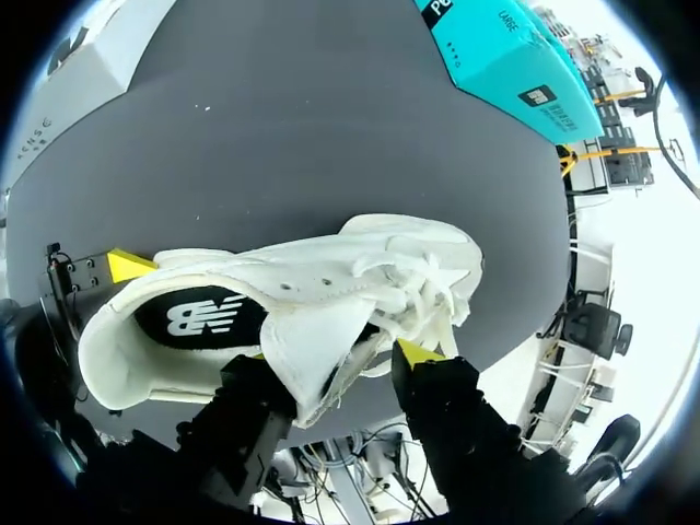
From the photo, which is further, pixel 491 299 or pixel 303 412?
pixel 491 299

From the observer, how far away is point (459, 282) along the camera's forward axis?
0.164m

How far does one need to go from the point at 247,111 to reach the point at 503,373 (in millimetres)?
2302

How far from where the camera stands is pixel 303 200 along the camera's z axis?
0.589 feet

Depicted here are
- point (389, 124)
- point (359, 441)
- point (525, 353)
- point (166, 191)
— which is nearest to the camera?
point (166, 191)

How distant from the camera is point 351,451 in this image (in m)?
0.745

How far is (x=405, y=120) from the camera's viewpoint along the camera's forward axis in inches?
8.07

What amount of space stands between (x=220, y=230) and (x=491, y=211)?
0.300 m

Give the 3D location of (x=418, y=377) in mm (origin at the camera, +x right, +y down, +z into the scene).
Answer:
(26, 47, 79)

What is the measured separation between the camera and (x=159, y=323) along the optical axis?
0.351 feet

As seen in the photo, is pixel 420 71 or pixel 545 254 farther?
pixel 545 254

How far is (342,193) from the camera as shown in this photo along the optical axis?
18.9 cm

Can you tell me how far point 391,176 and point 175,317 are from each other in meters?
0.208

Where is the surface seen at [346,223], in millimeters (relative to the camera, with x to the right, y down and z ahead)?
(-5, -28, 188)

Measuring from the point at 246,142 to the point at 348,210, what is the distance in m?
0.105

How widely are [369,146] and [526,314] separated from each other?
14.58 inches

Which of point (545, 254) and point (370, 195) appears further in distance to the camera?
point (545, 254)

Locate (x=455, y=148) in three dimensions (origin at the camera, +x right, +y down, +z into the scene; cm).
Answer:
(12.1, -12.8, 22.9)

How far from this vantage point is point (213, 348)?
132 mm

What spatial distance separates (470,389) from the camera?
0.225 feet

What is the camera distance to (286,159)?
17.2 centimetres

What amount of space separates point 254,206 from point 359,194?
88 mm

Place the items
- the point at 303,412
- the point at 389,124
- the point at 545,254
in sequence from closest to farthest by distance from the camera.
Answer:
the point at 303,412
the point at 389,124
the point at 545,254
